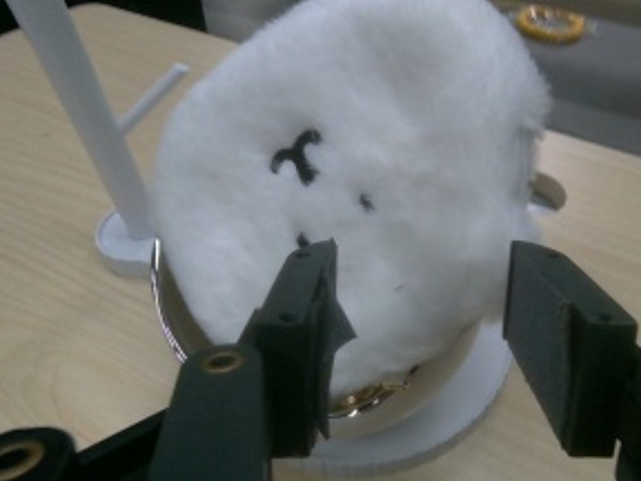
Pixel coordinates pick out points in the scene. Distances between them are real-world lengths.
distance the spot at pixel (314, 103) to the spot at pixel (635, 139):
165.4 cm
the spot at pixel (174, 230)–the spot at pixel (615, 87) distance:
191.7 cm
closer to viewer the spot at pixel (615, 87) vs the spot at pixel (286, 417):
the spot at pixel (286, 417)
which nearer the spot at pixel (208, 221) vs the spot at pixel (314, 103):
the spot at pixel (314, 103)
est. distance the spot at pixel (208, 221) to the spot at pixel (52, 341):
16.4 cm
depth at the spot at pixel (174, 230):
17.1 cm
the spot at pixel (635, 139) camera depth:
142.5 cm
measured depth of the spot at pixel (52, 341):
27.5 cm
